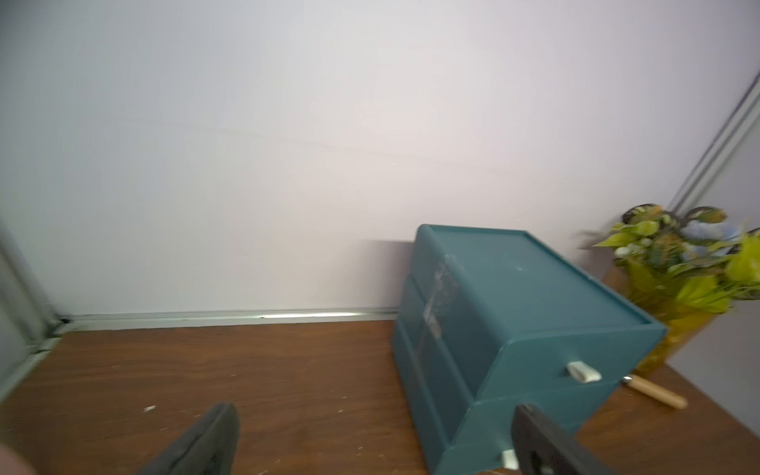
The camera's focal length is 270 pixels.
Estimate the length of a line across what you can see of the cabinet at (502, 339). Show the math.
Real span ~ 29.0 cm
Edges: (424, 455), (559, 255)
Span in the image = sqrt((559 - 424)**2 + (455 - 255)**2) = 241 px
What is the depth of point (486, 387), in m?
0.228
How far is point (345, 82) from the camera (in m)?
0.358
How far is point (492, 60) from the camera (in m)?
0.380
